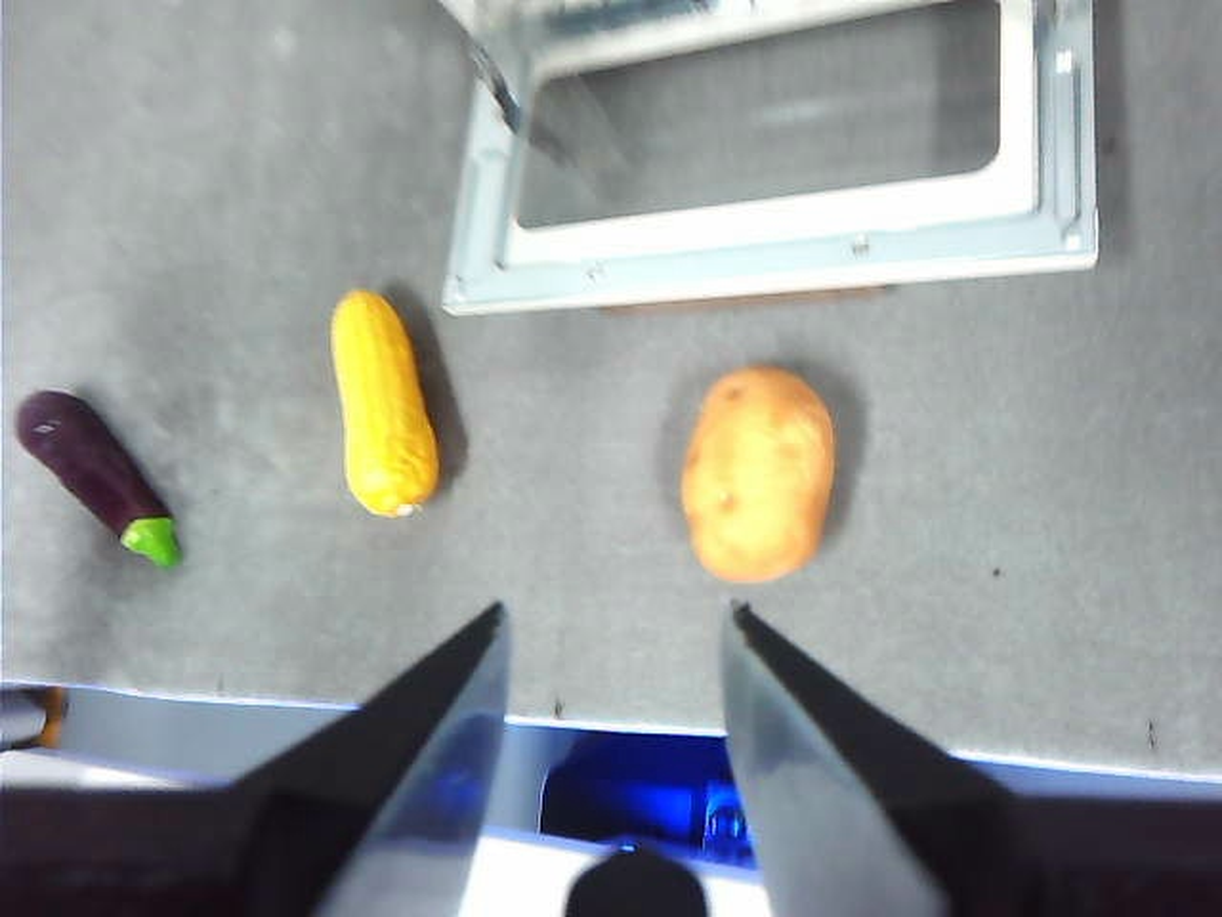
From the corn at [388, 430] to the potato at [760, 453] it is 8 inches.
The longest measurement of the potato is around 4 inches.
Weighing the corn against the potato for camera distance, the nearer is the potato.
